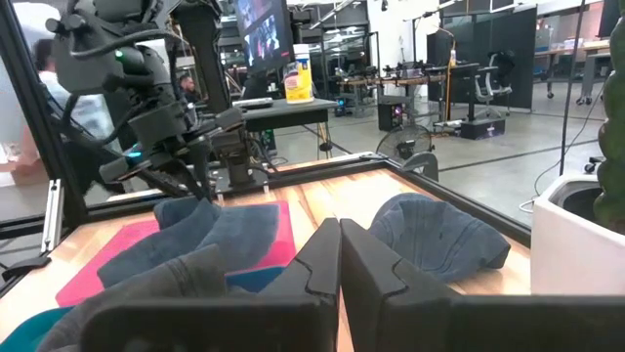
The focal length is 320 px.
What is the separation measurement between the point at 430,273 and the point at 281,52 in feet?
2.97

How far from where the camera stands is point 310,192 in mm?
713

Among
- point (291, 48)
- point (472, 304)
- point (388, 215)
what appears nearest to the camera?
point (472, 304)

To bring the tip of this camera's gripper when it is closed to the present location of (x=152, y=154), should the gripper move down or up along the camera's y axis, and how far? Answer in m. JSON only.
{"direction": "up", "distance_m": 0.045}

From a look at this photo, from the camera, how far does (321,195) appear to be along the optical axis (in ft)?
2.27

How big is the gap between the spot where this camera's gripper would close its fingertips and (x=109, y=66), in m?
0.31

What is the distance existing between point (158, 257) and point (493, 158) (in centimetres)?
345.9

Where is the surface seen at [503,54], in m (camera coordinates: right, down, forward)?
(2.651, -1.680, 4.272)

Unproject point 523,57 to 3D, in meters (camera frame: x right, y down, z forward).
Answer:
(2.900, -1.622, 4.222)

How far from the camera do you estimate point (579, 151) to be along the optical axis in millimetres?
3136

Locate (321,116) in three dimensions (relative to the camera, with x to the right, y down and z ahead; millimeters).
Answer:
(45, -224, 1173)

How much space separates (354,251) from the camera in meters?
0.08

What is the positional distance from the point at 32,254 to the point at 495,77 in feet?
17.12

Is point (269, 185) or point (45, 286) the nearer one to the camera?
point (45, 286)

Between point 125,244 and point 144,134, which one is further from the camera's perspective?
point 125,244

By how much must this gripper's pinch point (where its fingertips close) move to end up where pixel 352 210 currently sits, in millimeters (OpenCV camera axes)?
(70, 45, 491)

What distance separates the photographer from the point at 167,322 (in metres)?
0.03

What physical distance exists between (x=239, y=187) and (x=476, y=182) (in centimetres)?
248.0

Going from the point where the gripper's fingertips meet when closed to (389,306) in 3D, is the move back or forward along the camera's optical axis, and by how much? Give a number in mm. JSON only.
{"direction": "back", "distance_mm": 51}

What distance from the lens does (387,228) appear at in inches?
16.48

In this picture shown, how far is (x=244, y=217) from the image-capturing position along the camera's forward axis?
380 mm

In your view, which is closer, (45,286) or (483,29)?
(45,286)

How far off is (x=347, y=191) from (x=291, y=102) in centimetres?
65.1

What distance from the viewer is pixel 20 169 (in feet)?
11.54

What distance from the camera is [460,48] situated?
4.55 meters

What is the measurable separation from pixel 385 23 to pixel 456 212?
5.23 m

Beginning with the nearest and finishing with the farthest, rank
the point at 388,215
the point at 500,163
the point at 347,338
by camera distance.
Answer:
the point at 347,338
the point at 388,215
the point at 500,163
